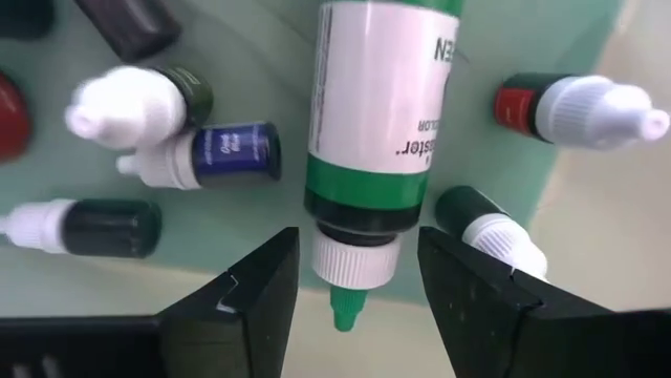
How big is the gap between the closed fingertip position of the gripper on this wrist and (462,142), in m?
0.049

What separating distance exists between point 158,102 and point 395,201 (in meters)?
0.060

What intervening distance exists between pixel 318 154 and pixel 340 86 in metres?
0.018

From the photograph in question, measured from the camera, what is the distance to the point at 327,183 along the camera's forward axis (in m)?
0.088

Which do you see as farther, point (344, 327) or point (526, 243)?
point (344, 327)

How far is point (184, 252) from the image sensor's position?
12.9 cm

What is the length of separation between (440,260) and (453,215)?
2.4 centimetres

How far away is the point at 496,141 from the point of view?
119 millimetres

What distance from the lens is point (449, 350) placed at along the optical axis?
0.296ft

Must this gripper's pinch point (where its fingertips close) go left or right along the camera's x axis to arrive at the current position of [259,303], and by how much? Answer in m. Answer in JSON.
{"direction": "left", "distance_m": 0.024}

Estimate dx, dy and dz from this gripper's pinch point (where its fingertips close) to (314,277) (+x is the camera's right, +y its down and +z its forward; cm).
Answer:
(-1.9, 1.7, 2.5)

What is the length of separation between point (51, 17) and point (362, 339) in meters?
0.156

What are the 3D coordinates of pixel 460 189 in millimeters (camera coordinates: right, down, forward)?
(45, 1, 121)

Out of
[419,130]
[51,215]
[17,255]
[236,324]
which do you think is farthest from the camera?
[17,255]

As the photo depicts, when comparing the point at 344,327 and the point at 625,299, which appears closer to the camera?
the point at 344,327

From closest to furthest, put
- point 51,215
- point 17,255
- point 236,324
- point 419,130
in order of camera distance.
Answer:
point 236,324
point 419,130
point 51,215
point 17,255

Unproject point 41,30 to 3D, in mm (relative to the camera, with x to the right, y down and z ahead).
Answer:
(-87, -46, 100)

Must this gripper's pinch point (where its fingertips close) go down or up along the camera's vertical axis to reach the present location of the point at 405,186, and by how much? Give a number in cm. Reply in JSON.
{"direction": "up", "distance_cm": 1.9}

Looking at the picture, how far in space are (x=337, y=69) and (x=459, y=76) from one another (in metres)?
0.052

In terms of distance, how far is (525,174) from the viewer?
0.123 meters

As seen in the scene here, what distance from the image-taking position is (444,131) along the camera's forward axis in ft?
0.384

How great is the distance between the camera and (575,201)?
0.419 ft

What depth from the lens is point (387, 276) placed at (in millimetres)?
103

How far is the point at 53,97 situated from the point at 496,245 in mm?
142

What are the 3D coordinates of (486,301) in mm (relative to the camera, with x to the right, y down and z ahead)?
(32, 24, 71)

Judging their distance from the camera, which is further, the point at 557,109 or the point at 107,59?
the point at 107,59

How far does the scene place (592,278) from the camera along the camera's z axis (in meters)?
0.140
